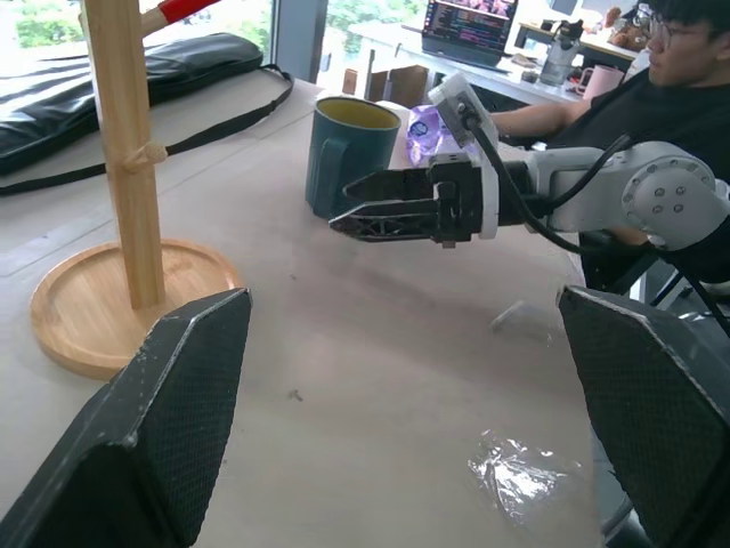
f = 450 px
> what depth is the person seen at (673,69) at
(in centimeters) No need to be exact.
About 83cm.
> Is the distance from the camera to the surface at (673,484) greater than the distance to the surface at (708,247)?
Nope.
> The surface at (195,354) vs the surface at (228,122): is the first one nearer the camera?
Yep.
